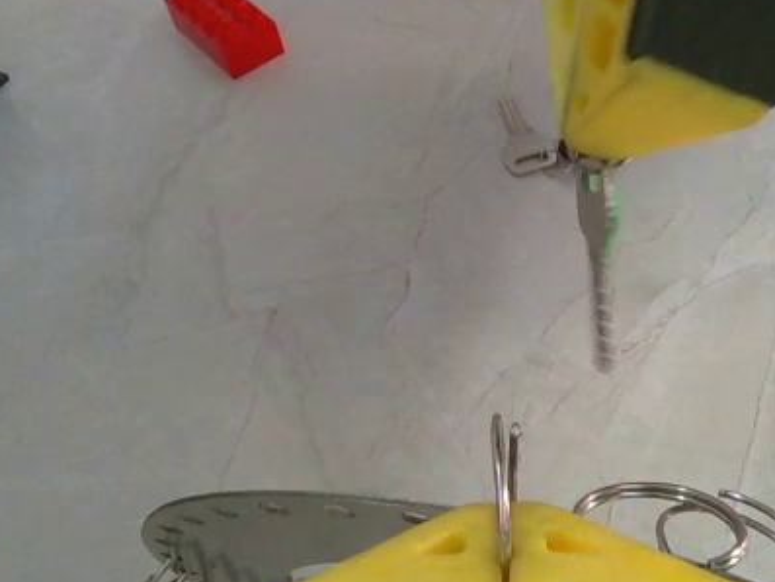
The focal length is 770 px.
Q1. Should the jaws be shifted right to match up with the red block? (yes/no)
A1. No.

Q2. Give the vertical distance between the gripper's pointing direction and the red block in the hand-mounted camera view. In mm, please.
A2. Up by 15 mm.

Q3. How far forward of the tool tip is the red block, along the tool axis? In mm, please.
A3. 338 mm.

